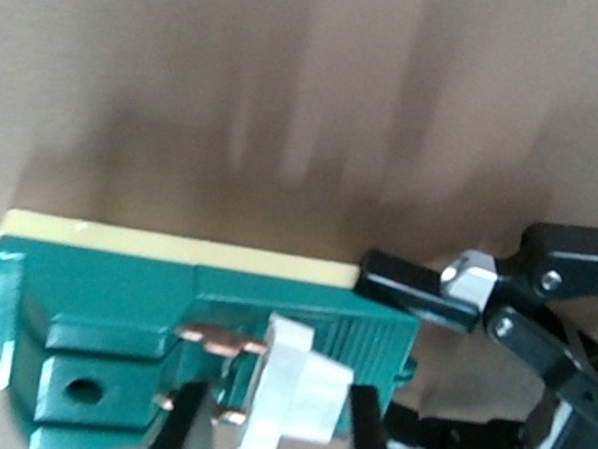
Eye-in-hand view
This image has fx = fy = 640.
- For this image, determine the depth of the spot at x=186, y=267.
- About 177 mm.
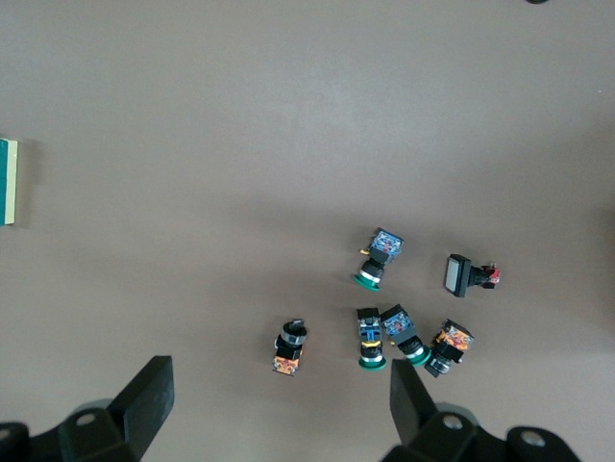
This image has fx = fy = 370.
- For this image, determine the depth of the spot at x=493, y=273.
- About 488 mm.
